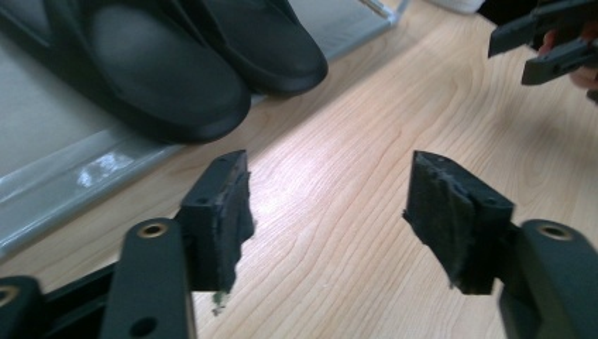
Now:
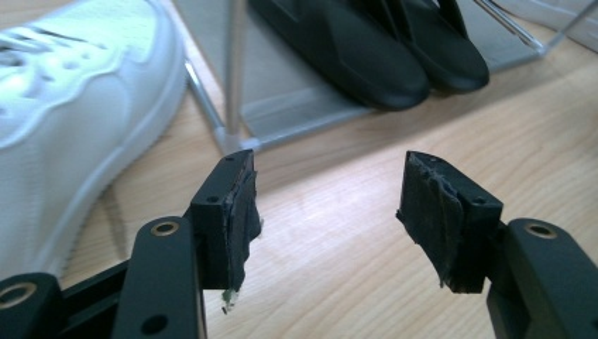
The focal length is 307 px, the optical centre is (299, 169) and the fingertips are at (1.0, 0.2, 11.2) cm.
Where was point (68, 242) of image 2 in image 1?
out of view
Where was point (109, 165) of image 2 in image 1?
out of view
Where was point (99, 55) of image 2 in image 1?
out of view
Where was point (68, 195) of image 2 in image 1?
out of view
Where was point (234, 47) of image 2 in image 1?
out of view
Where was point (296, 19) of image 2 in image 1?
[47, 43]
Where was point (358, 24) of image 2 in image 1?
[150, 32]
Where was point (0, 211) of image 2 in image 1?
out of view
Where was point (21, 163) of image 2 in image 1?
out of view
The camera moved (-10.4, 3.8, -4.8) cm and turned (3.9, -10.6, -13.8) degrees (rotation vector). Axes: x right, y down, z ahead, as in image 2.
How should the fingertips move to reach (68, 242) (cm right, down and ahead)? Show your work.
In image 1: out of view, so can't triangulate
Depth ~ 17.0 cm
Right of the camera = (x - centre x) * depth / focal length = (68 - 299) * 17.0 / 307 = -12.8 cm
Down from the camera = (y - centre y) * depth / focal length = (242 - 169) * 17.0 / 307 = 4.0 cm
From the fingertips = (right, down, depth) - fingertips = (-12.8, 4.0, 17.0) - (1.0, 0.2, 11.2) = (-13.8, 3.8, 5.8) cm
If I closed now, would that point be between the fingertips? no
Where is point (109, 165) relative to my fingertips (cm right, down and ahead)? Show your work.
In image 1: out of view, so can't triangulate
Depth ~ 18.0 cm
Right of the camera = (x - centre x) * depth / focal length = (109 - 299) * 18.0 / 307 = -11.1 cm
Down from the camera = (y - centre y) * depth / focal length = (165 - 169) * 18.0 / 307 = -0.2 cm
From the fingertips = (right, down, depth) - fingertips = (-11.1, -0.2, 18.0) - (1.0, 0.2, 11.2) = (-12.1, -0.4, 6.8) cm
If I closed now, would that point be between the fingertips? no
